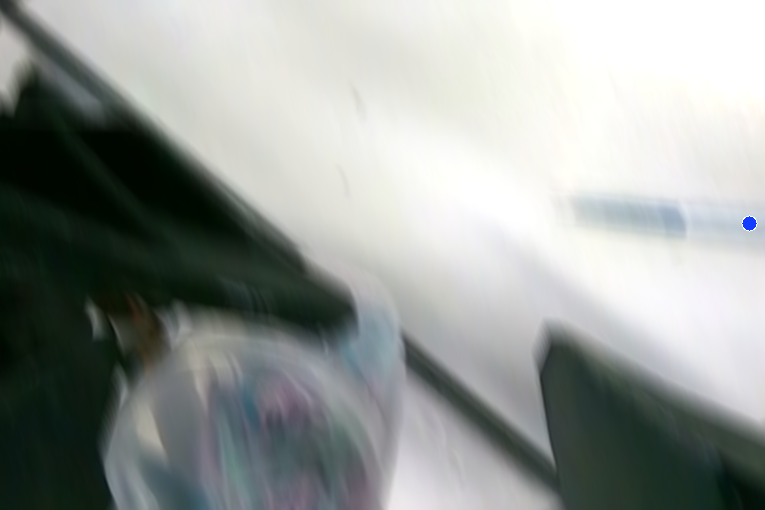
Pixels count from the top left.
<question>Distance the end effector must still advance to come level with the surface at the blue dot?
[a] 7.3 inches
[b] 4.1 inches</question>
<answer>b</answer>
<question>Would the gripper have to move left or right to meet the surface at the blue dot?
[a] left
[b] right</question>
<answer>b</answer>
